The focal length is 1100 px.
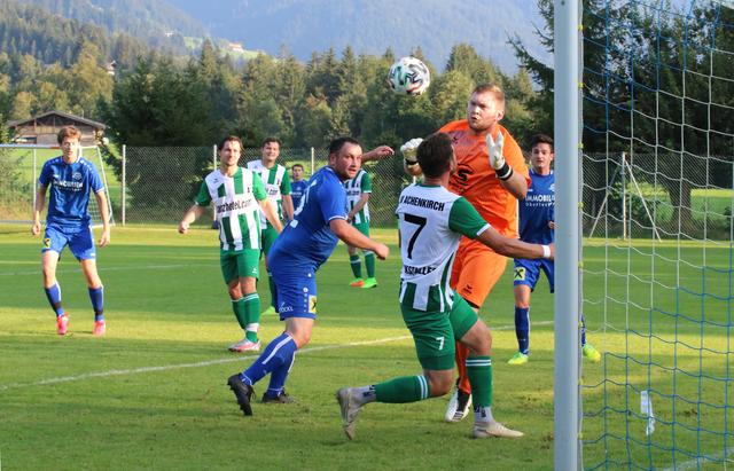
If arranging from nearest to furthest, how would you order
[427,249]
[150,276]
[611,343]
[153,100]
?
1. [427,249]
2. [611,343]
3. [150,276]
4. [153,100]

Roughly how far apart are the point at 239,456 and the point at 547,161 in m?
5.24

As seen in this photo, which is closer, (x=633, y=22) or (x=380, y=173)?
(x=633, y=22)

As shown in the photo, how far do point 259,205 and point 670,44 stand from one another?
14.1ft

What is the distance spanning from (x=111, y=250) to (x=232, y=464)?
19.0 m

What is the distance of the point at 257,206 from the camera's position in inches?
438

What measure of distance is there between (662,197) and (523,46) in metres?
15.2

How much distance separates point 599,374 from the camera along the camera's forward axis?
30.6ft

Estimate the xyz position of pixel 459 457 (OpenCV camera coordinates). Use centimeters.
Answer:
(54, 129, 641)

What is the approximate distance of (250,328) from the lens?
34.3 feet

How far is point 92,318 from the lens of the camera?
42.9 feet

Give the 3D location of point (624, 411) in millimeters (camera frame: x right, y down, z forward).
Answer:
(1685, 1156, 7215)

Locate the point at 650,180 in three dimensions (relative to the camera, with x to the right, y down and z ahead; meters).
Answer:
(7.34, -1.42, 28.50)

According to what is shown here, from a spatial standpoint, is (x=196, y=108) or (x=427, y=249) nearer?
(x=427, y=249)

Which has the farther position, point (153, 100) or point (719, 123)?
point (153, 100)

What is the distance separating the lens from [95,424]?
7164 mm

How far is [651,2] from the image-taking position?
25.1 ft

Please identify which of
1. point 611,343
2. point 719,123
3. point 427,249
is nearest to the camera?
point 427,249

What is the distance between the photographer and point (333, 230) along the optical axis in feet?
24.8

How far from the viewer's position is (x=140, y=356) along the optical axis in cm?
1002

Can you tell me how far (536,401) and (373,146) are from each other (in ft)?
126

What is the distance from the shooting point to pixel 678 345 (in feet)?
36.7

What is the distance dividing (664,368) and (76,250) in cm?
614
